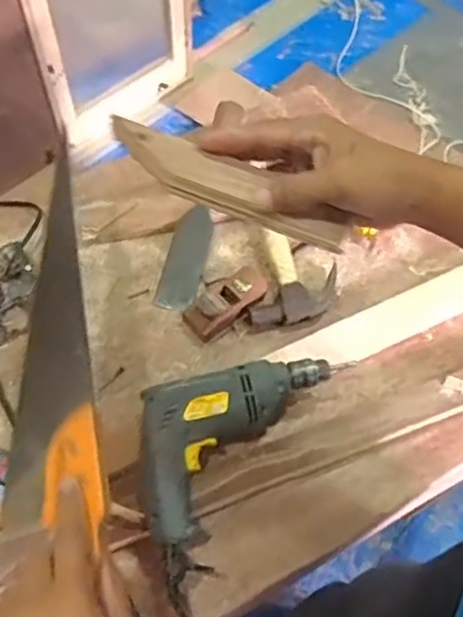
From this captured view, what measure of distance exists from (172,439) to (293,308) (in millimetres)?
239

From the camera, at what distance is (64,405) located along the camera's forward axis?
0.496 meters

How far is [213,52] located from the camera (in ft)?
7.184

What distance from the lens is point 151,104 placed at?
6.697 feet

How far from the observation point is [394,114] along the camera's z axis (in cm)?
203.8

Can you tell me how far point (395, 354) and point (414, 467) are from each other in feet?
0.475

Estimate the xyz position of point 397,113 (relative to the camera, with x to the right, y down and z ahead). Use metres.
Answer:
(0.551, -0.649, 2.049)

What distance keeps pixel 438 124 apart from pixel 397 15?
1.821 ft

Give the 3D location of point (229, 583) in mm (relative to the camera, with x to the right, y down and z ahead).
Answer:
(-2, 286, 642)

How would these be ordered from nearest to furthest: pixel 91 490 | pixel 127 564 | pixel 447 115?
pixel 91 490 → pixel 127 564 → pixel 447 115

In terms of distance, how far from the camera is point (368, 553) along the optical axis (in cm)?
137.2

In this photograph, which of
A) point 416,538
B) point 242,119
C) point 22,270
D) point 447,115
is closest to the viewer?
point 22,270

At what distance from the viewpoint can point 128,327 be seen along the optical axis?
0.777m

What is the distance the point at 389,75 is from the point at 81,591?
2.196 m

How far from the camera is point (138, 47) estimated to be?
2009 millimetres

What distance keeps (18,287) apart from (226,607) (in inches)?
16.77

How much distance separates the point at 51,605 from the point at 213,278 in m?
0.489

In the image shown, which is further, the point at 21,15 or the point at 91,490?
the point at 21,15

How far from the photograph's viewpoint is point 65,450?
0.470 metres

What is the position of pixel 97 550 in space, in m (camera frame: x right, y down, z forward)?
(-0.094, 0.169, 0.431)

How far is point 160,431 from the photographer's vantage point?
0.646 m

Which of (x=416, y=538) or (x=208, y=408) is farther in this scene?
(x=416, y=538)

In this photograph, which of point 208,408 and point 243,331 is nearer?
point 208,408
